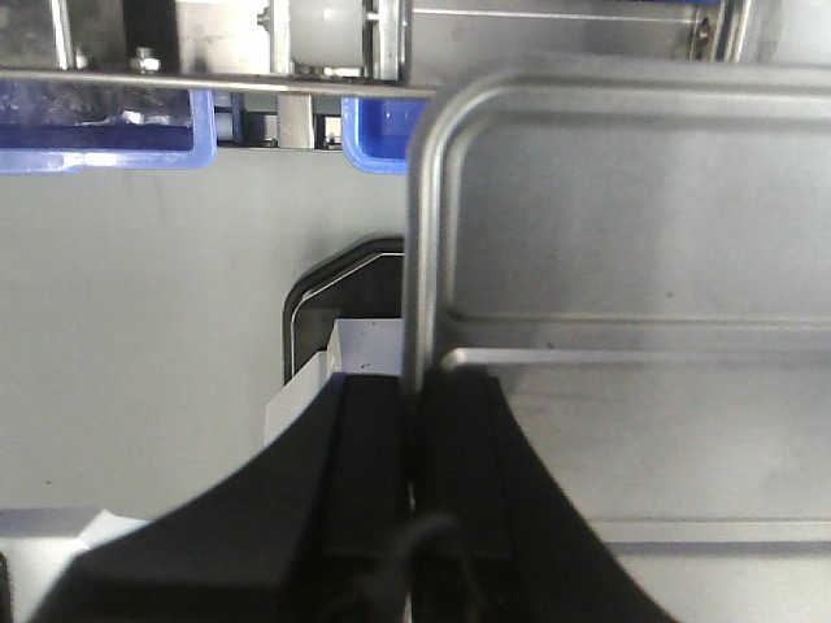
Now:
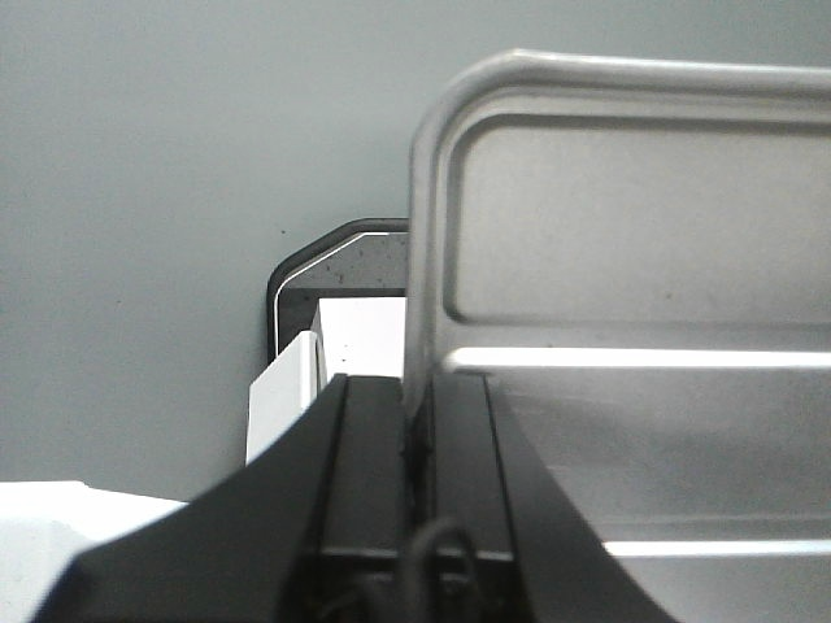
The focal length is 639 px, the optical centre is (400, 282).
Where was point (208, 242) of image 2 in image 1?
[227, 259]
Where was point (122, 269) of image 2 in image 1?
[143, 284]
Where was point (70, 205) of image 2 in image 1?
[94, 221]
